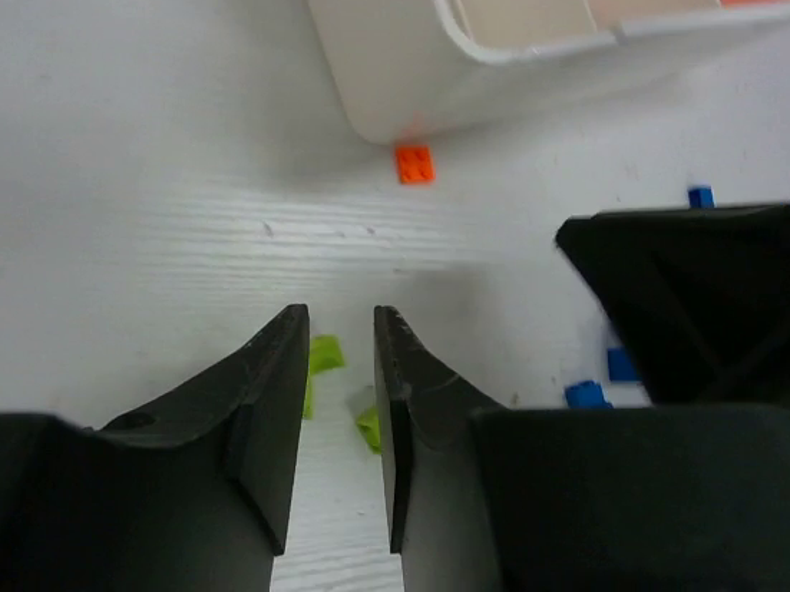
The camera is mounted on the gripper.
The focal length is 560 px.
> Based on this wrist cam shot, is the stray orange brick located at (413,158) left of where the TCP is now? Reply YES or NO.
NO
> tool tip to the blue brick located at (585,394), distance please
about 158 mm
> remaining gripper advance to the stray orange brick located at (413,158)?
about 107 mm
